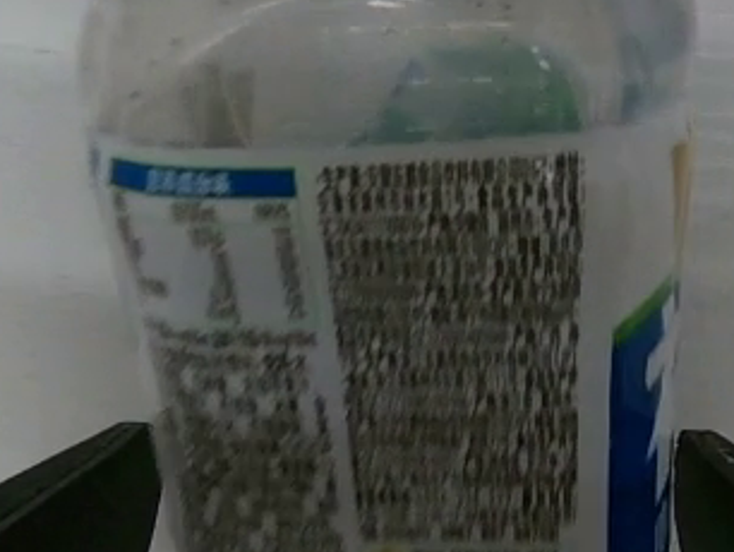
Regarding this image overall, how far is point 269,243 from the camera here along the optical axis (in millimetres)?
91

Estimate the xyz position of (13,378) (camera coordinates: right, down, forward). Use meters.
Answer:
(-0.066, 0.019, 0.180)

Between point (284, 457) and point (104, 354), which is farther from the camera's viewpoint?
point (104, 354)

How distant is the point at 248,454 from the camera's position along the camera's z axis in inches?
4.02

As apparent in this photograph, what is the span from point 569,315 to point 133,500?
0.259ft

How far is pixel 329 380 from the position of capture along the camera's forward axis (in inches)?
3.78

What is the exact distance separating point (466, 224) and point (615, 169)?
1.5 cm

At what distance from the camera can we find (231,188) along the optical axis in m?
0.09

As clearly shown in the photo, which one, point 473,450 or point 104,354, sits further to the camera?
point 104,354

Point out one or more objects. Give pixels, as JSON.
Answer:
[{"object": "clear bottle", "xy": [416, 296]}]

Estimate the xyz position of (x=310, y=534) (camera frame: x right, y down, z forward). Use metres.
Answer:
(-0.006, 0.029, 0.105)

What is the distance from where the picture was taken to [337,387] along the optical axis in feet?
0.32

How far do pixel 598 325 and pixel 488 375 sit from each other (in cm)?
1.2

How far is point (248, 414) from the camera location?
10.0 cm

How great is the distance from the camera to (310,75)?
0.09 metres

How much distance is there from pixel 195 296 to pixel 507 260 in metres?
0.03

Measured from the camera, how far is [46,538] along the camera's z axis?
0.11 m

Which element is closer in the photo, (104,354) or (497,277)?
(497,277)
